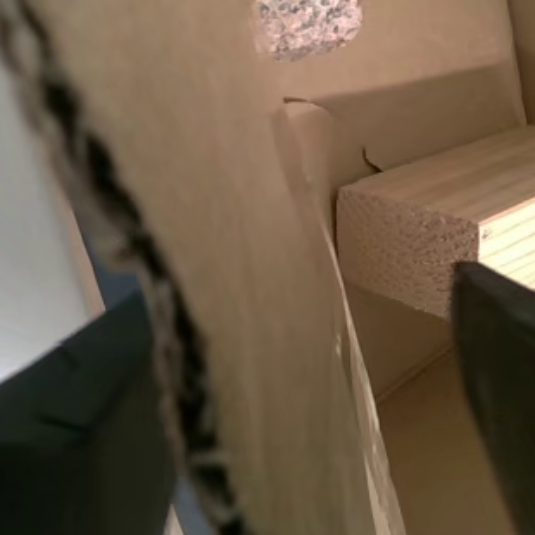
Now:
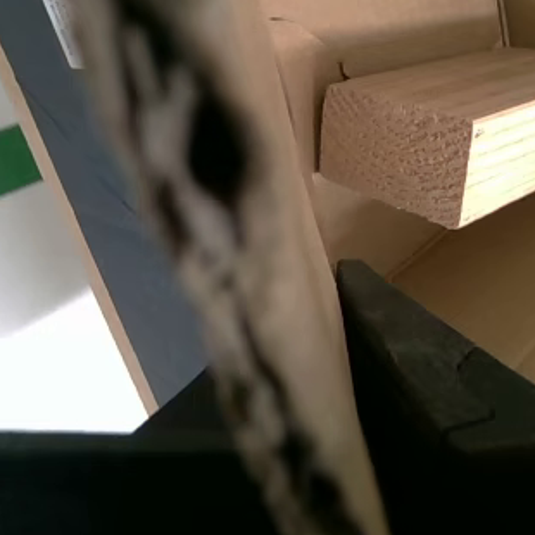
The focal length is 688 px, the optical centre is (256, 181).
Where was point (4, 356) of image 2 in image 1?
hidden
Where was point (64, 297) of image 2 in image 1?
hidden
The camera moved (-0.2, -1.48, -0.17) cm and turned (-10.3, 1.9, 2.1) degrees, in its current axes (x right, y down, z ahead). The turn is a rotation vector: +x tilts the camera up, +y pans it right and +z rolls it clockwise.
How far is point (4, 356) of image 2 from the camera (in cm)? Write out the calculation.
Same point in image 1: hidden, so can't triangulate
Depth by eye ≈ 19.0 cm
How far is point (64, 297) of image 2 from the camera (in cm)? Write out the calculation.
Same point in image 1: hidden, so can't triangulate
Depth by eye ≈ 19.8 cm
